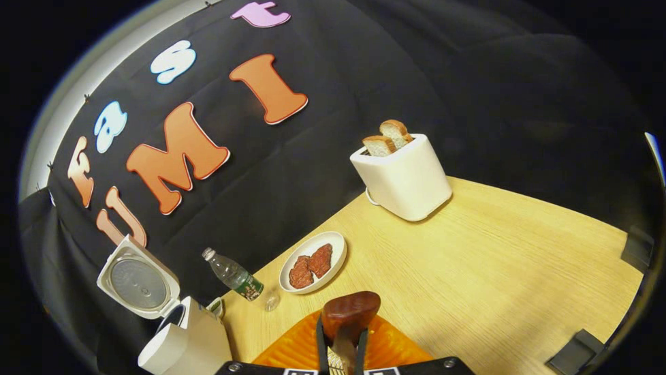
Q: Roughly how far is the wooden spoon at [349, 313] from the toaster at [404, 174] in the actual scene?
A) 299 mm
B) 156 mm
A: A
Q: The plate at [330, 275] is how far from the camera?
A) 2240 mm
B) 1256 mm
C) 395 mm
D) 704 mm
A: C
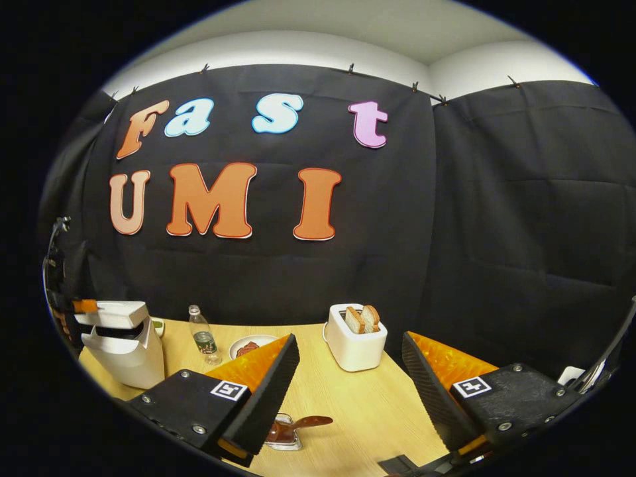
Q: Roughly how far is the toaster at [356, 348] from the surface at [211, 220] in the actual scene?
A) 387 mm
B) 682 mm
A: B
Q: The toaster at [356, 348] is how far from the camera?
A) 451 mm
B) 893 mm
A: A
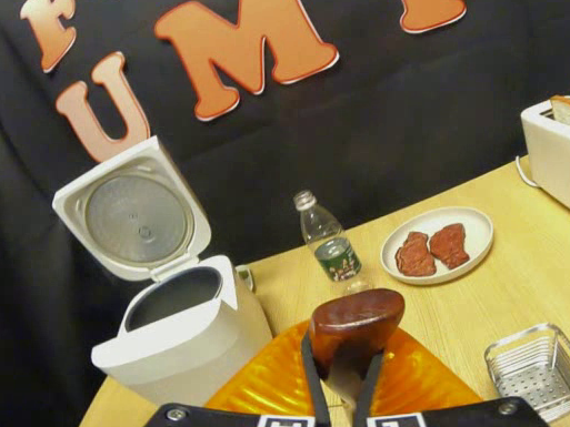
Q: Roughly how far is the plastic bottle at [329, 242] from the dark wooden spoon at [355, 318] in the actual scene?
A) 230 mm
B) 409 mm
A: B
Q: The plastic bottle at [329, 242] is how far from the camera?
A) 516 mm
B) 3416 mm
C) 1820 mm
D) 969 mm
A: A
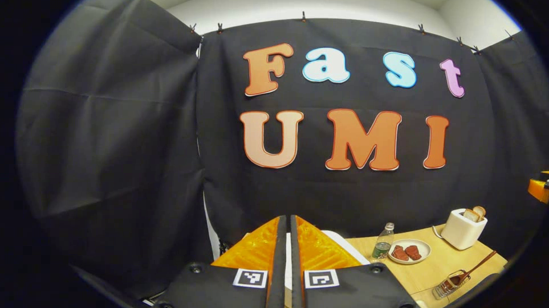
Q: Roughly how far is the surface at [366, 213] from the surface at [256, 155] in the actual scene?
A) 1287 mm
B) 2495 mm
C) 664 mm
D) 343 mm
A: C
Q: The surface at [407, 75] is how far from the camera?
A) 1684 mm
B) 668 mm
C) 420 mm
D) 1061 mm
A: B
